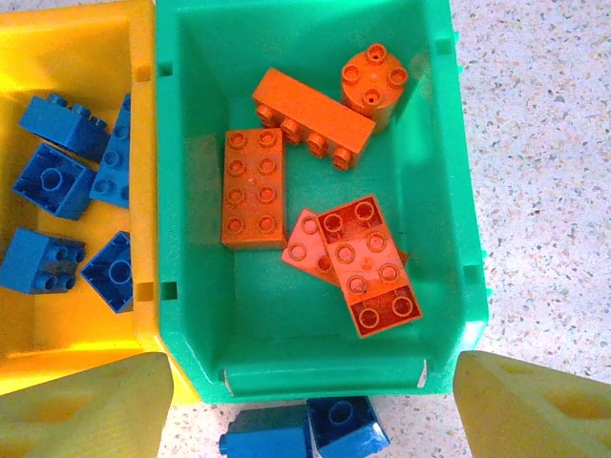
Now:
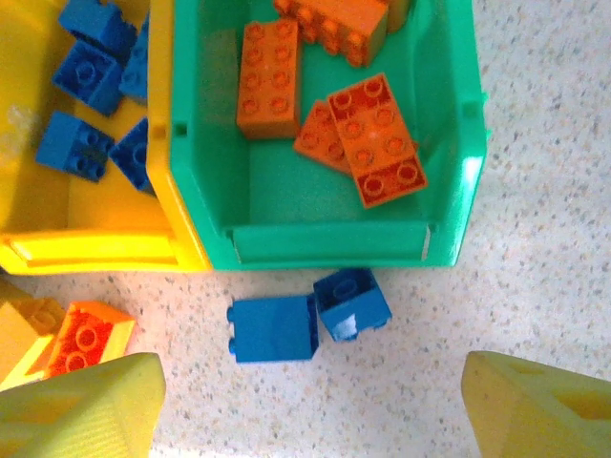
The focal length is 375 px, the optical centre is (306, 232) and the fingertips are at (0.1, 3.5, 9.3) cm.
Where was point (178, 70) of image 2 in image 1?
[164, 222]
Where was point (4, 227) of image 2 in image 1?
out of view
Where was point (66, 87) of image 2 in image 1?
[29, 195]
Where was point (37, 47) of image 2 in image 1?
out of view
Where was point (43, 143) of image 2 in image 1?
[6, 266]
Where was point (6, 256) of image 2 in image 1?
out of view
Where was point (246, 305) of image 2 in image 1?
[239, 437]
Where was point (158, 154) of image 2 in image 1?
[145, 315]
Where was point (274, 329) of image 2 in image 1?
out of view
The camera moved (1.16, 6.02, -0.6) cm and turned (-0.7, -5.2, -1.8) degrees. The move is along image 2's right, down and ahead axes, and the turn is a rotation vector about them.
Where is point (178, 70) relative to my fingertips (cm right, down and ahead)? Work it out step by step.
In image 1: (164, 222)
Lens distortion: small
Corrected for the turn = (164, 222) rotated by (0.7, 5.2, 1.8) degrees = (202, 214)
Shift in y = 214 - 70 = 144 px
Pixels from centre = 214 - 232 = -18 px
Depth = (focal length * move down - pixels from centre * move ahead) / shift = (375 * 6.02 - (-18) * (-0.6)) / 144 = (2257.5 - 10.8) / 144 = 2246.7 / 144 = 15.6 cm
Right of the camera = (x - centre x) * depth / focal length = (178 - 306) * 15.6 / 375 = -5.3 cm
Down from the camera = (y - centre y) * depth / focal length = (70 - 232) * 15.6 / 375 = -6.7 cm
Offset = (right, down, depth) - fingertips = (-5.3, -6.7, 15.6) - (0.1, 3.5, 9.3) = (-5.4, -10.2, 6.3) cm
Between the fingers? no
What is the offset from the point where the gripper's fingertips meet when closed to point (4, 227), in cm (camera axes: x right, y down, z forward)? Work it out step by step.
In image 1: out of view, so can't triangulate
Estimated depth ≈ 19.5 cm
Right of the camera ≈ -16.0 cm
Down from the camera ≈ -0.3 cm
Offset = (right, down, depth) - fingertips = (-16.0, -0.3, 19.5) - (0.1, 3.5, 9.3) = (-16.1, -3.8, 10.2) cm
Between the fingers? no
